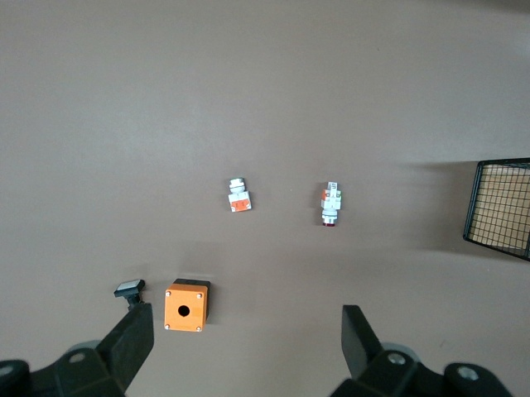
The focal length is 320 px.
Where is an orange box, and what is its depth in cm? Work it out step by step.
Pixel: (186, 295)
Edges: (164, 303), (207, 306)
Size in the image = sqrt((207 - 164)^2 + (306 - 303)^2) = 43 px
Actual size: about 7.9 cm
Depth = focal length * actual size / size in the image = 320 * 7.9 / 43 = 58.8 cm
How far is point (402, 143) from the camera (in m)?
0.620
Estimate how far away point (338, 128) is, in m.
0.619
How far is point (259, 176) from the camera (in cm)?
62.9
